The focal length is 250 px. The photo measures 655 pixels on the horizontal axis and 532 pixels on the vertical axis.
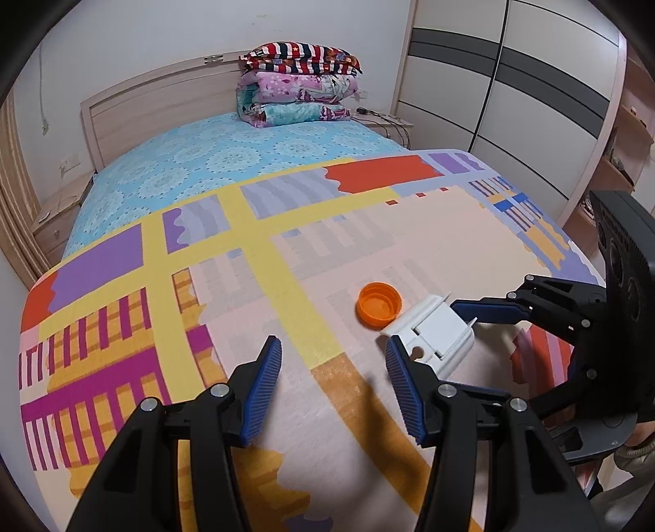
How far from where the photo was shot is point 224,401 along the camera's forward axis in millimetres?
70

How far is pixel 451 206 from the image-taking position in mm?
280

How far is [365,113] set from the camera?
5.478ft

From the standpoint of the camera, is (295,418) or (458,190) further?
(458,190)

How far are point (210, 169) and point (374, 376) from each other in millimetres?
926

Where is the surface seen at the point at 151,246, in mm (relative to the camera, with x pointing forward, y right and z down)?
(185, -169, -31)

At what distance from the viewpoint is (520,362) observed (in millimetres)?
160

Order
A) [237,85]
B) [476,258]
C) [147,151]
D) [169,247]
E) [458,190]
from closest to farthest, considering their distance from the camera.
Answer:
1. [169,247]
2. [476,258]
3. [458,190]
4. [147,151]
5. [237,85]

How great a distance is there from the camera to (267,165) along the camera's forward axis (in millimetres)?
826

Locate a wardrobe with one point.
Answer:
(511, 94)

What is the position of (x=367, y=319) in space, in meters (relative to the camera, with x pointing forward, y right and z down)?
(0.165, 0.022, 0.026)

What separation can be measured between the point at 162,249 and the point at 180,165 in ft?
2.967

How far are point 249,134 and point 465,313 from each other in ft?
4.113

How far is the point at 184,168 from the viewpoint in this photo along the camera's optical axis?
0.795 m

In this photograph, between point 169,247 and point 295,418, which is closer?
point 295,418

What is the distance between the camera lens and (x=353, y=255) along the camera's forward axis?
20.7 centimetres

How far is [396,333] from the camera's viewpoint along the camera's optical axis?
147 millimetres

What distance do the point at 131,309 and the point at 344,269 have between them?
0.175 metres

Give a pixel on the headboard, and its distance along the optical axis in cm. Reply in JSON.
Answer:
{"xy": [163, 98], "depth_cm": 95.5}
